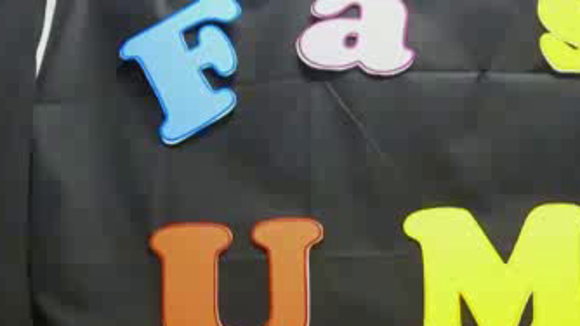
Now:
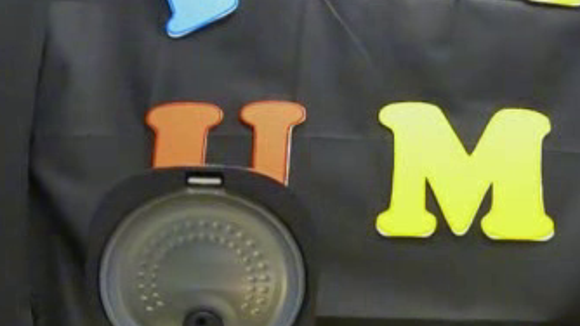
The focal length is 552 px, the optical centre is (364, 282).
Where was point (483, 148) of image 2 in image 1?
[520, 253]
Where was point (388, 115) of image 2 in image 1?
[413, 225]
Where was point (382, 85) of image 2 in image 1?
[404, 187]
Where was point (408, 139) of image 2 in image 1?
[438, 251]
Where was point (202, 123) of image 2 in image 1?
[210, 248]
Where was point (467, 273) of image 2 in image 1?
out of view
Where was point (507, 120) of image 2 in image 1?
[544, 218]
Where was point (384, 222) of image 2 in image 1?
out of view
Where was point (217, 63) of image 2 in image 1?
[221, 173]
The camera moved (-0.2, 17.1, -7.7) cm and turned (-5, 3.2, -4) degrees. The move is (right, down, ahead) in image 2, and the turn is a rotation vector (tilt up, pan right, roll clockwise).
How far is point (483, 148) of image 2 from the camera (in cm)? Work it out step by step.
In image 1: (520, 253)
Lens distortion: too large to triangulate
Depth by eye ≈ 103.7 cm
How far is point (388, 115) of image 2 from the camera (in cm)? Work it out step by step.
In image 1: (413, 225)
Lens distortion: too large to triangulate
Depth by eye ≈ 103.6 cm
